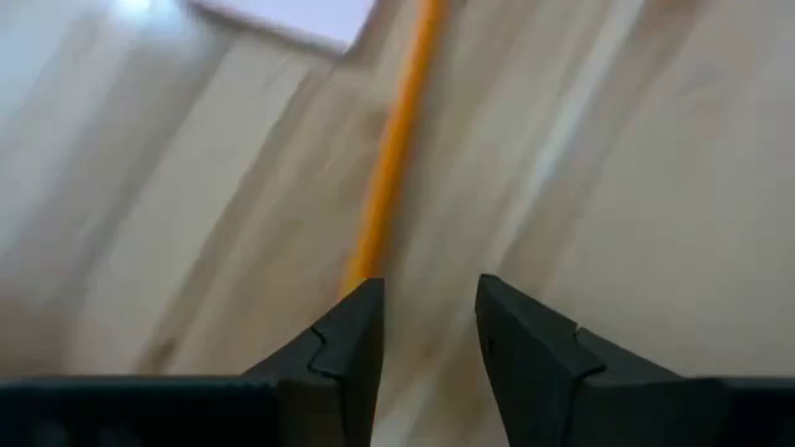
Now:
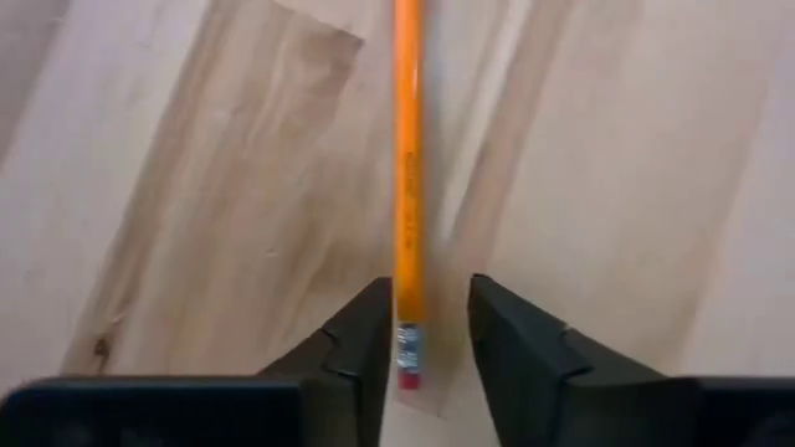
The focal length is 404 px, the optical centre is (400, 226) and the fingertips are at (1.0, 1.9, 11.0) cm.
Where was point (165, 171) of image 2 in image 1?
[235, 227]
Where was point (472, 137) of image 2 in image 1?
[525, 192]
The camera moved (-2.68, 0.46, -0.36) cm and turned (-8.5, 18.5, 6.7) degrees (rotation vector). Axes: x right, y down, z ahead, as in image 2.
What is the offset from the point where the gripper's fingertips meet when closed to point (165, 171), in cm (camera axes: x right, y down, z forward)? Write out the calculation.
Same point in image 1: (235, 227)
Lens distortion: small
With the camera's turn undone = (235, 227) rotated by (8.5, -18.5, -6.7) degrees = (48, 192)
Parallax in x = 48 - 165 = -117 px
Pixels from centre = 48 - 400 = -352 px
Depth = (focal length · move right - pixels from centre · move ahead) / parallax = (404 · (-2.68) - (-352) · (-0.36)) / (-117) = (-1082.72 - 126.72) / (-117) = -1209.44 / (-117) = 10.3 cm
Right of the camera = (x - centre x) · depth / focal length = (165 - 400) · 10.3 / 404 = -6.0 cm
Down from the camera = (y - centre y) · depth / focal length = (171 - 226) · 10.3 / 404 = -1.4 cm
Offset = (right, down, depth) - fingertips = (-6.0, -1.4, 10.3) - (1.0, 1.9, 11.0) = (-7.0, -3.3, -0.7) cm
Between the fingers? no
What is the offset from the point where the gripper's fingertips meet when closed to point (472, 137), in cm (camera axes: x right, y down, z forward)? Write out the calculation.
Same point in image 1: (525, 192)
Lens distortion: small
With the camera's turn undone = (525, 192) rotated by (8.5, -18.5, -6.7) degrees = (384, 126)
Parallax in x = 384 - 472 = -88 px
Pixels from centre = 384 - 400 = -16 px
Depth = (focal length · move right - pixels from centre · move ahead) / parallax = (404 · (-2.68) - (-16) · (-0.36)) / (-88) = (-1082.72 - 5.76) / (-88) = -1088.48 / (-88) = 12.4 cm
Right of the camera = (x - centre x) · depth / focal length = (472 - 400) · 12.4 / 404 = 2.2 cm
Down from the camera = (y - centre y) · depth / focal length = (137 - 226) · 12.4 / 404 = -2.7 cm
Offset = (right, down, depth) - fingertips = (2.2, -2.7, 12.4) - (1.0, 1.9, 11.0) = (1.2, -4.6, 1.4) cm
Between the fingers? no
